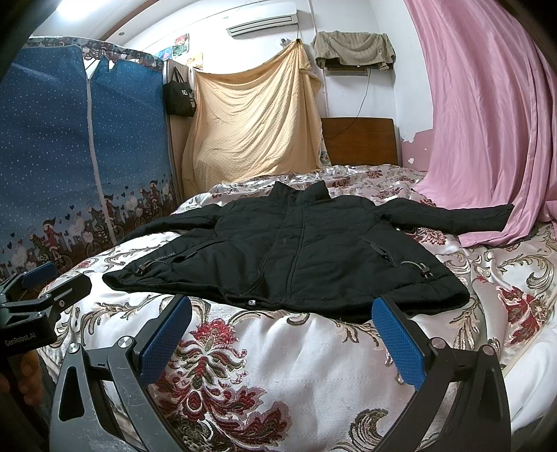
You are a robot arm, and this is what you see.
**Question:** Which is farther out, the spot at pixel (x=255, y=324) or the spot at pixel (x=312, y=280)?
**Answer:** spot at pixel (x=312, y=280)

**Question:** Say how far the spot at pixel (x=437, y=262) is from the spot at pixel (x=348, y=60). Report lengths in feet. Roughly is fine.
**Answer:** 7

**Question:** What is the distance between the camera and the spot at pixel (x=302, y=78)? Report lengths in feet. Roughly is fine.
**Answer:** 5

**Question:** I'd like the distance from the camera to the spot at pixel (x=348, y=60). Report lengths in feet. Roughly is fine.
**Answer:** 5

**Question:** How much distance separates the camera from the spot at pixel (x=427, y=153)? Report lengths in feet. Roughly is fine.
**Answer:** 4

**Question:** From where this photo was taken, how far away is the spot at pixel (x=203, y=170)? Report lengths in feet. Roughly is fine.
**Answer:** 5

